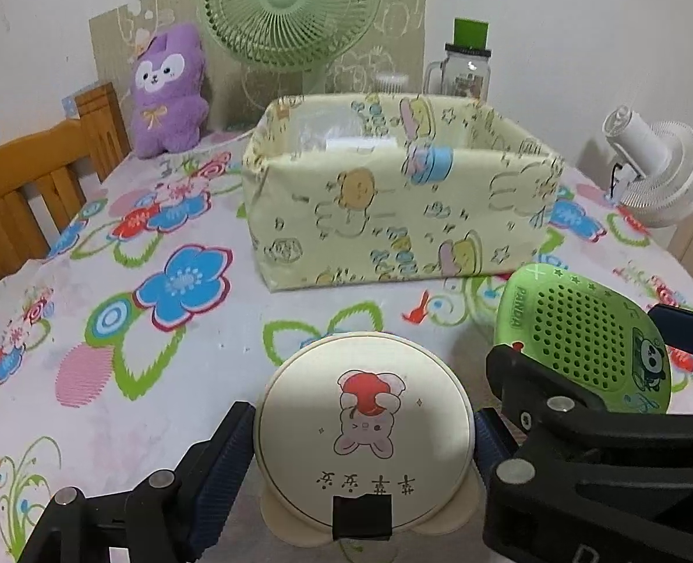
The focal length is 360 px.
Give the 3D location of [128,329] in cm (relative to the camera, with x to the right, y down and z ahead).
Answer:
(-16.0, 3.2, 22.5)

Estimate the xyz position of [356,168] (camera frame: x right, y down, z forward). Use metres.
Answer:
(0.005, -0.059, 0.179)

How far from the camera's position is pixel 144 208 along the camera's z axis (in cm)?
36.3

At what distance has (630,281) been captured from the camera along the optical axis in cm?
24.6

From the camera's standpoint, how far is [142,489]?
0.208 ft

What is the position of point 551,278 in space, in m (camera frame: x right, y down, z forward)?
(0.090, -0.003, 0.140)

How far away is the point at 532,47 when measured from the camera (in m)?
0.54

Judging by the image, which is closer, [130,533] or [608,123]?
[130,533]

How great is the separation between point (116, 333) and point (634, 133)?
87.2 cm

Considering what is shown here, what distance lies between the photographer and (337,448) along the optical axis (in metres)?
0.10

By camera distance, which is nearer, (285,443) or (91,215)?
(285,443)

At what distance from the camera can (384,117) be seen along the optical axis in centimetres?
30.2

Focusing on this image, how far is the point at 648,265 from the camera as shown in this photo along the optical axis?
0.864 ft

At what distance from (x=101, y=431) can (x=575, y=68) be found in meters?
0.95

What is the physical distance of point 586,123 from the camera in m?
0.66

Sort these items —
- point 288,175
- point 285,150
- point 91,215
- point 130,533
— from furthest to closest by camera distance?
point 91,215 → point 285,150 → point 288,175 → point 130,533

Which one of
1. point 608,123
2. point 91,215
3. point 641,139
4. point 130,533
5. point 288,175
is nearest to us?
point 130,533

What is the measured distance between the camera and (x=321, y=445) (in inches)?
4.09

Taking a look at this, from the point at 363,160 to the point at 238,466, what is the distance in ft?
0.49

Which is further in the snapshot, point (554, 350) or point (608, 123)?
point (608, 123)

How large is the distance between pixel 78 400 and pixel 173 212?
225 millimetres

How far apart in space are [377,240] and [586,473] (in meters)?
0.18

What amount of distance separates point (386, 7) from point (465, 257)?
1.746ft
